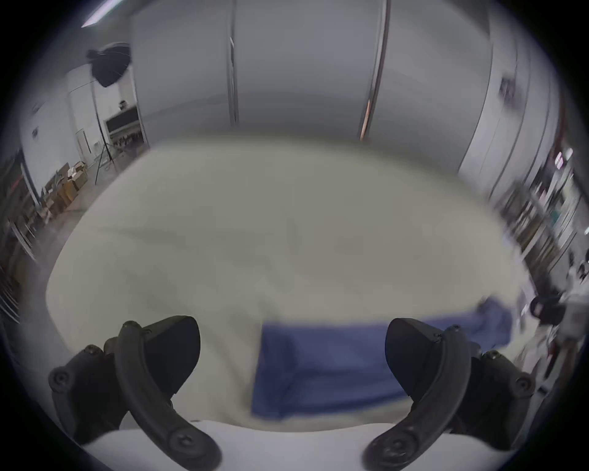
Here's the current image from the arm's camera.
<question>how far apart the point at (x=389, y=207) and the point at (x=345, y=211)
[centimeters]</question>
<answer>roughly 14.7 cm</answer>
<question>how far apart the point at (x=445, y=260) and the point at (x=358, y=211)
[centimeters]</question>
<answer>roughly 27.4 cm</answer>
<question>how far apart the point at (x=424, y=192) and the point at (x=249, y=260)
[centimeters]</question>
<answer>roughly 64.8 cm</answer>
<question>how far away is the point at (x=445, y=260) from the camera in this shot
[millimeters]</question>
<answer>roughly 336 mm</answer>
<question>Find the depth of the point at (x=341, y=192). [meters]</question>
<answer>roughly 0.446 m</answer>
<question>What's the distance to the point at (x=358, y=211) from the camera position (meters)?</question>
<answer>roughly 0.404 m</answer>
